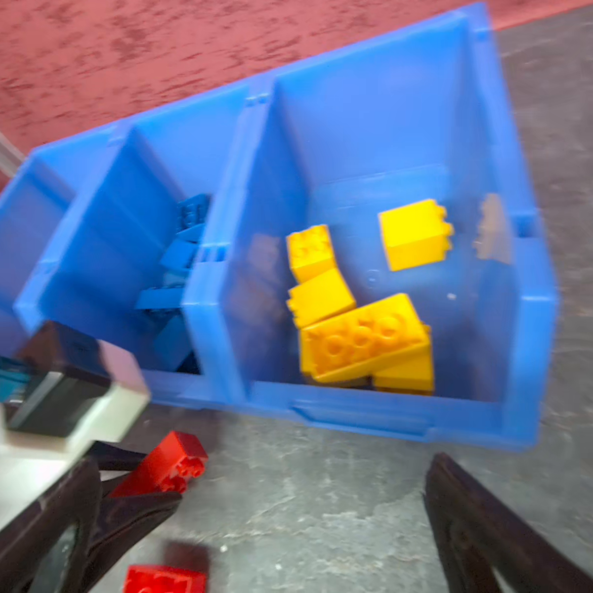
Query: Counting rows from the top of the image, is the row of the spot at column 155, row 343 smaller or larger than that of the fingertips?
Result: Smaller
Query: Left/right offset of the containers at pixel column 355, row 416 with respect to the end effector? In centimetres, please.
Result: Right 5.1 centimetres
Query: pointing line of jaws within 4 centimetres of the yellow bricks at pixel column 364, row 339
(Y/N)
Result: N
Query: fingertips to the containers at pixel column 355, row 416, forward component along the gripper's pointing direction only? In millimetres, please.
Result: 71 millimetres
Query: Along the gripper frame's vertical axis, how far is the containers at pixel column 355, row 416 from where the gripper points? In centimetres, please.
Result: Down 5.0 centimetres
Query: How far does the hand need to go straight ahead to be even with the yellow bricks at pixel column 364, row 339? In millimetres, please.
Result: 100 millimetres
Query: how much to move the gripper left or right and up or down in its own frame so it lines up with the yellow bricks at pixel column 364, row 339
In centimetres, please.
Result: Right 6.1 centimetres, down 2.2 centimetres
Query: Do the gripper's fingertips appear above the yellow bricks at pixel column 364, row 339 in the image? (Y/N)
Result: N
